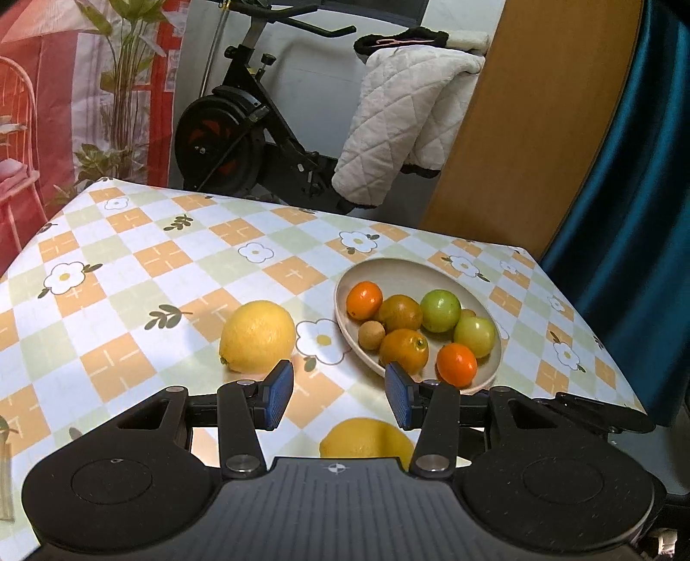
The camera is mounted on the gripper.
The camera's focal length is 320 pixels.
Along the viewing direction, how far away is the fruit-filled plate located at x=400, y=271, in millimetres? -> approx. 402mm
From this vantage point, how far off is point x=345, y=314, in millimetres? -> approx. 331mm
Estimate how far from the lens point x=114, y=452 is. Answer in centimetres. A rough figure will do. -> approx. 5cm
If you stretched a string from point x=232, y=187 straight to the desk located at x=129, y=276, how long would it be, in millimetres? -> approx. 1040mm
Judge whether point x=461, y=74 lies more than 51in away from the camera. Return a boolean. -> false
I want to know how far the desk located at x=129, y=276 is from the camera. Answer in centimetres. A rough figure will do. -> approx. 30cm
